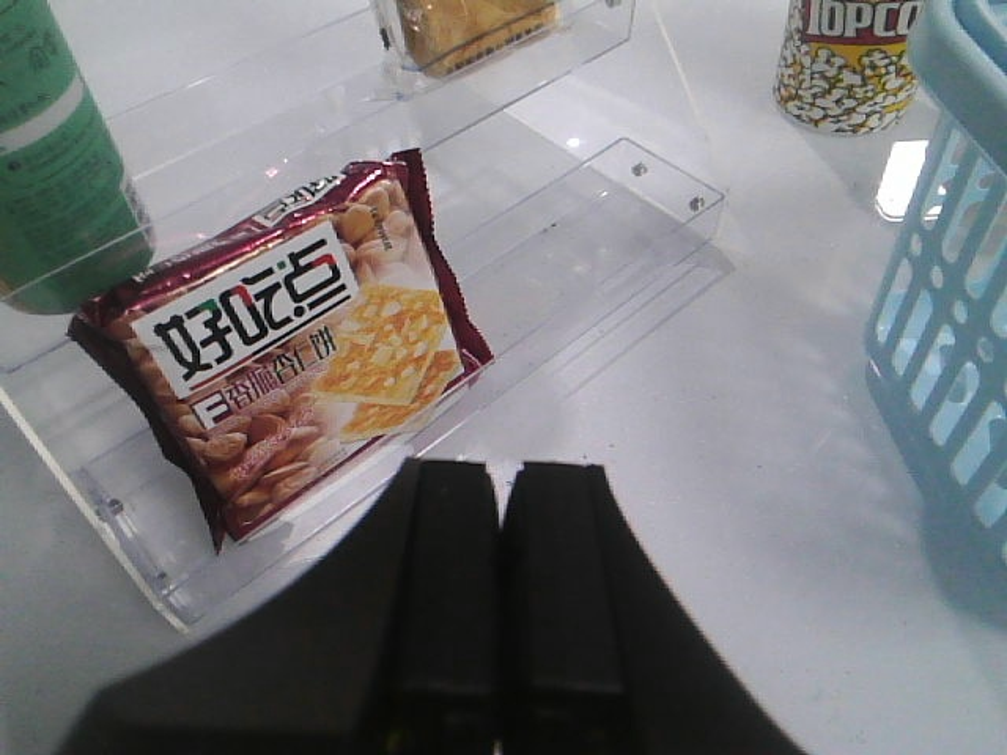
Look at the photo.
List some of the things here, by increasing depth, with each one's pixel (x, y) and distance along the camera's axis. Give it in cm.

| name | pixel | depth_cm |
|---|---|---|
| green container | [71, 222] | 27.5 |
| red snack packet | [265, 356] | 29.7 |
| light blue plastic basket | [936, 331] | 31.9 |
| clear acrylic tray | [549, 249] | 46.2 |
| patterned can | [844, 68] | 48.4 |

